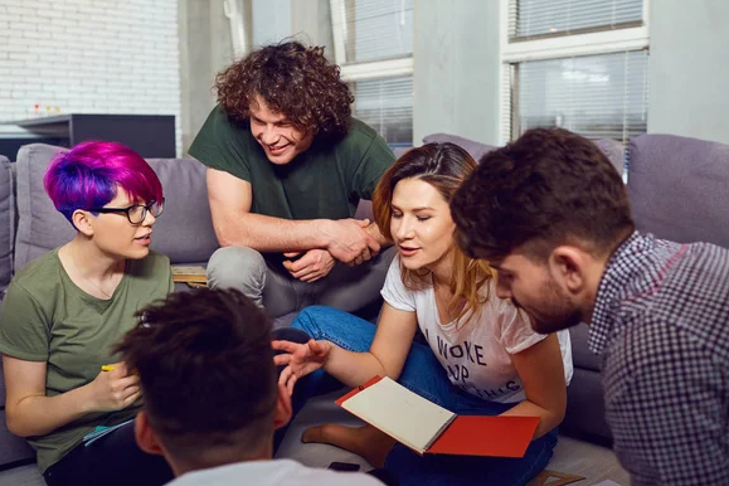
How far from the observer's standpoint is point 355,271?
101 inches

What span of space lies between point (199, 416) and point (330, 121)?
5.12 ft

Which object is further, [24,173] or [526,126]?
[526,126]

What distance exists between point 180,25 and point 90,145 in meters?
6.65

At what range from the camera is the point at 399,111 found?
17.4ft

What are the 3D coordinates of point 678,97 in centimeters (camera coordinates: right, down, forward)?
(135, -63, 323)

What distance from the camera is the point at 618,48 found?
369 centimetres

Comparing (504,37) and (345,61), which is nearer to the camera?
(504,37)

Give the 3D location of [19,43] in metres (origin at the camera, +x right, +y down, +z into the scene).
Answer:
(-3.26, -1.89, 7.06)

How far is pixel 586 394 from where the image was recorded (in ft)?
7.38

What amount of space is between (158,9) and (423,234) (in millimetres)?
6924

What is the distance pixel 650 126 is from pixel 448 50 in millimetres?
1354

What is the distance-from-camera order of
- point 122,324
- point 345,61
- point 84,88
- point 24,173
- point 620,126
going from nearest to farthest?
1. point 122,324
2. point 24,173
3. point 620,126
4. point 345,61
5. point 84,88

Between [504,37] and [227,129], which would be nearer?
[227,129]

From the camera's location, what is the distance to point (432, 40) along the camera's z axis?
4415 millimetres

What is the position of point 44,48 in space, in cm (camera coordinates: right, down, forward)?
(-308, -187, 720)

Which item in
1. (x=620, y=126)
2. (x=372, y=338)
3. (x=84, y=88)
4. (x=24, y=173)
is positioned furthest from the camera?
(x=84, y=88)

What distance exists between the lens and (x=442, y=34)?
14.2 ft

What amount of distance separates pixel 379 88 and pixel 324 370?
379cm

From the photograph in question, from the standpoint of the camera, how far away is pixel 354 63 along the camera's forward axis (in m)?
5.56

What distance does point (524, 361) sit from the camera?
1.63 metres

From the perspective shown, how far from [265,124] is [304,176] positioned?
0.80 feet

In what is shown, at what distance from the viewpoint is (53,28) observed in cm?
724
